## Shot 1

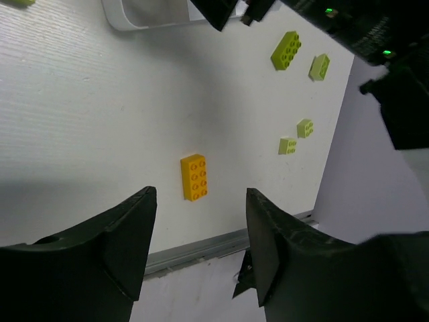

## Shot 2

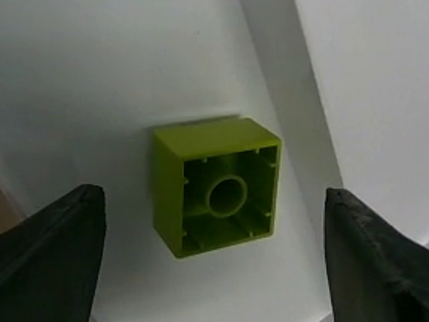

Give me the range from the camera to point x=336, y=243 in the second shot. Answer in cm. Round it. 13
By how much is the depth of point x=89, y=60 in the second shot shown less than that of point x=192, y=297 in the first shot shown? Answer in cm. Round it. 32
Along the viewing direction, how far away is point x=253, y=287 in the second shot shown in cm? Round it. 22
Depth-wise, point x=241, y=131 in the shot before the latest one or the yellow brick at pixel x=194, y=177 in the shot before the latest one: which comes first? yellow brick at pixel x=194, y=177 in the shot before the latest one
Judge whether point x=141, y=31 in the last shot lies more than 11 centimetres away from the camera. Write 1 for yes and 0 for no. 1
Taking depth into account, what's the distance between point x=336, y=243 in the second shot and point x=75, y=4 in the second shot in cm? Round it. 9
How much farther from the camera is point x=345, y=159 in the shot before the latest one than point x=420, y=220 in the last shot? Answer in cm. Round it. 54
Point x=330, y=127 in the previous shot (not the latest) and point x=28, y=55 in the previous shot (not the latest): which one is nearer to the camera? point x=28, y=55 in the previous shot (not the latest)
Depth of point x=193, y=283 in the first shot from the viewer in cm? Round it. 47
